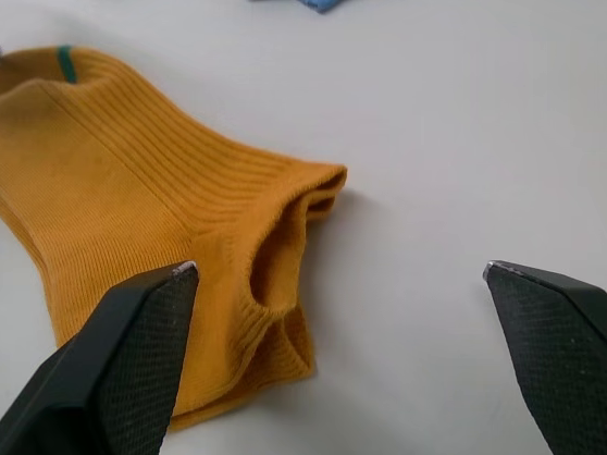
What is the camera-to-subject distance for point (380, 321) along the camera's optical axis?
4.72 inches

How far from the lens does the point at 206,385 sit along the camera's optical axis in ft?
0.365

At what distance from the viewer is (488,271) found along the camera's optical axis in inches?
3.99

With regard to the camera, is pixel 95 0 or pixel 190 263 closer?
pixel 190 263

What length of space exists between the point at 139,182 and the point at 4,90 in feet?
0.337

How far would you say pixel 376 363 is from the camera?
0.114 meters

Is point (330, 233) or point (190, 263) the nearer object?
point (190, 263)

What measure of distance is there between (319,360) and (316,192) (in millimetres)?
48

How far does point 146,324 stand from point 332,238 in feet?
0.258

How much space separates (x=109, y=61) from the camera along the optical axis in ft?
0.593

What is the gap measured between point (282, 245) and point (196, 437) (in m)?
0.055

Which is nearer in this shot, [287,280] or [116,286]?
[116,286]

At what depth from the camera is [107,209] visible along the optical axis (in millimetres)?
157

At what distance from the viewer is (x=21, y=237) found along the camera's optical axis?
0.551 ft

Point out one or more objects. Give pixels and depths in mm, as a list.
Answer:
- open cuff (286, 222): 123 mm

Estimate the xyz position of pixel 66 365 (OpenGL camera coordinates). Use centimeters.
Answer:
(-3.4, -2.0, -6.0)

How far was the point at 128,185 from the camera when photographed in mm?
160

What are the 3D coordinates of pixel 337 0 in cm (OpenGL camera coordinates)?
(1.7, 11.3, -21.2)
